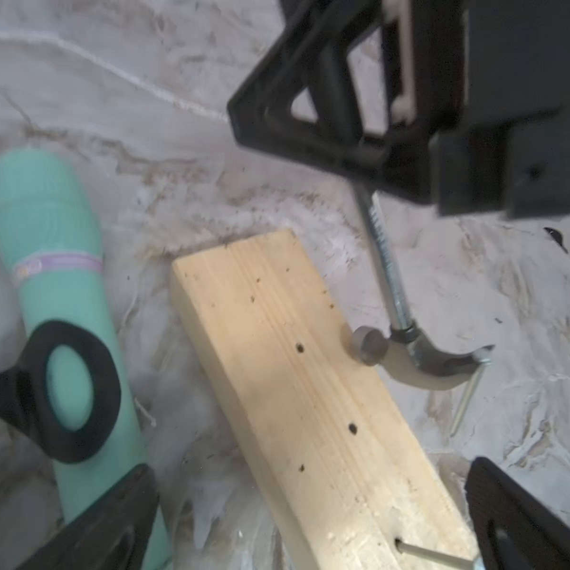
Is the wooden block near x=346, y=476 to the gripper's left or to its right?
right

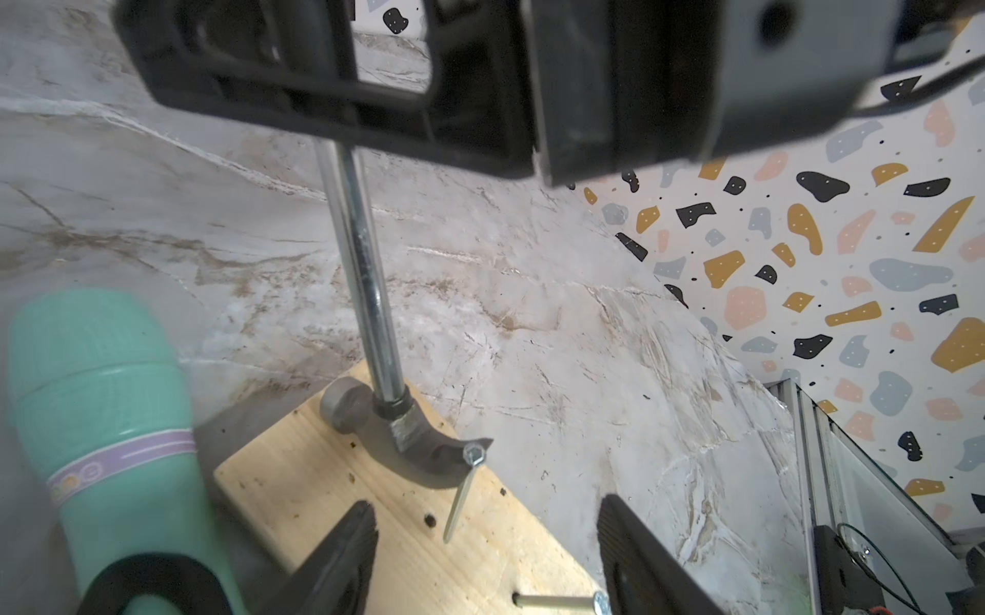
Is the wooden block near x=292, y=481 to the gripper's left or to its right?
left

